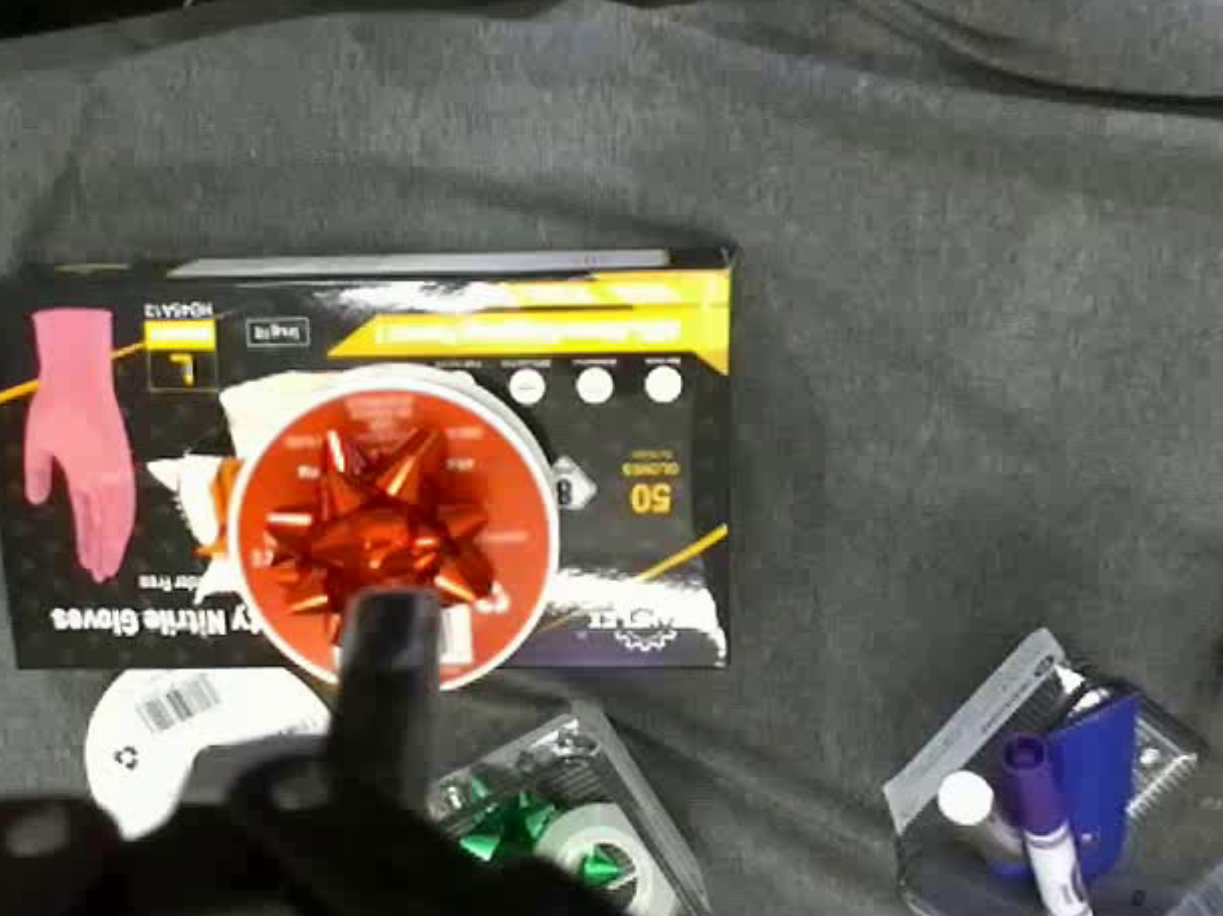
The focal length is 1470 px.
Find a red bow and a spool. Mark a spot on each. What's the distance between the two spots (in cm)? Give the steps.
Red bow: at (378, 527), depth ≈ 42.8 cm
Spool: at (507, 456), depth ≈ 43.3 cm
Offset across the image ≈ 4.2 cm
Depth offset = 43.3 - 42.8 = 0.5 cm
Distance = sqrt(offset across the image^2 + depth offset^2) = sqrt(4.2^2 + 0.5^2) = 4.2 cm
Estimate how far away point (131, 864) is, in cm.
11.0
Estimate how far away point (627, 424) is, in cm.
45.6
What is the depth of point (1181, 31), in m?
0.449
